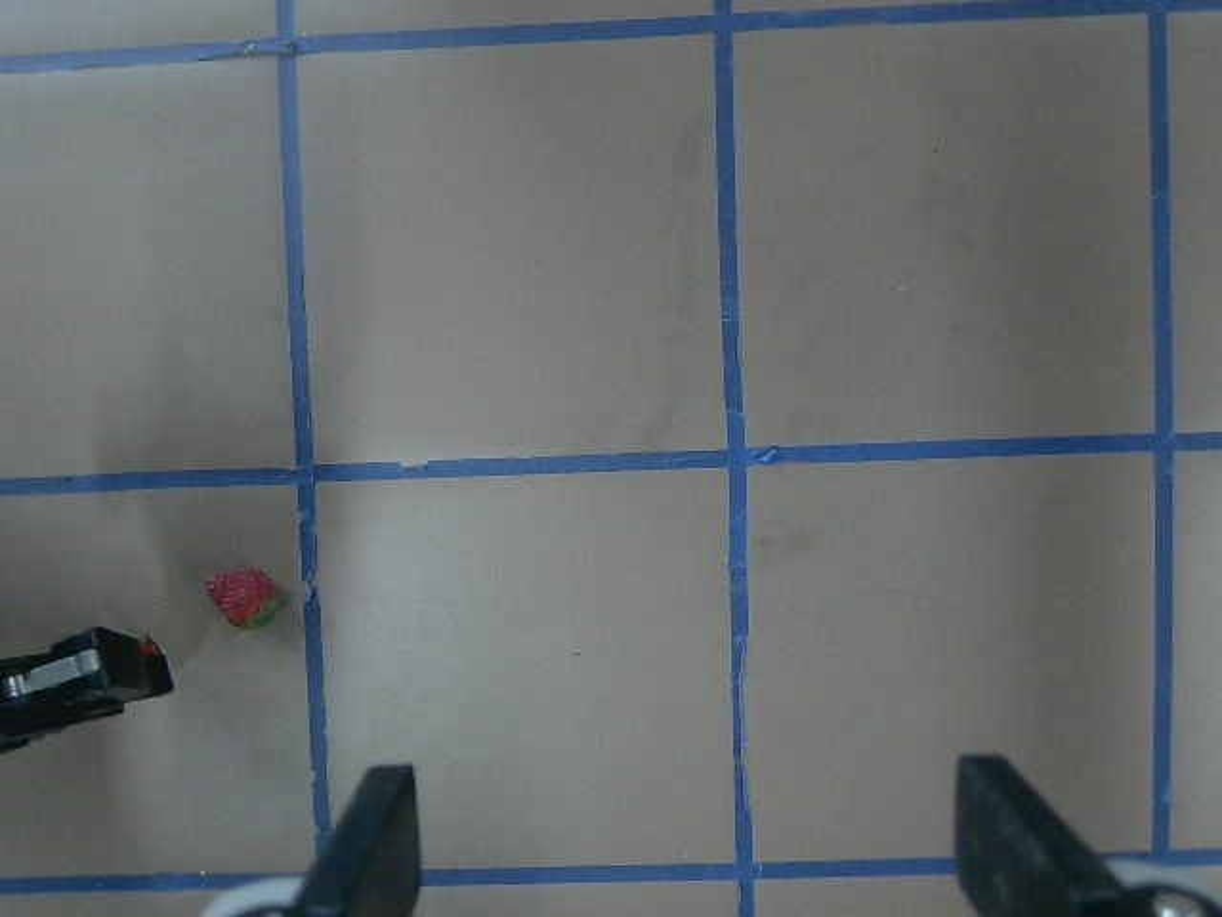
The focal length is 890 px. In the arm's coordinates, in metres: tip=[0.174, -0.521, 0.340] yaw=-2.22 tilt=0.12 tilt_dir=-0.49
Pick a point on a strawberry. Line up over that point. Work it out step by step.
Strawberry: pixel (249, 597)
Going straight down, the gripper lands at: (654, 570)
Offset right in the picture ≈ -0.219 m
Offset up in the picture ≈ -0.007 m
Picture right, in the arm's axes = (cos(yaw), sin(yaw)) = (cos(-2.22), sin(-2.22)) = (-0.605, -0.797)
Picture up, in the arm's axes = (-sin(yaw), cos(yaw)) = (0.797, -0.605)
Move = offset right × picture right + offset up × picture up = -0.219 × (-0.605, -0.797) + (-0.007) × (0.797, -0.605) = (0.127, 0.179) m
New position = tip + move = (0.174, -0.521) + (0.127, 0.179) = (0.301, -0.342) m
Length of the move = √(0.127² + 0.179²) = 0.219 m
Lined up before the move (within 0.02 m)? 0.219 ≥ 0.02, so no
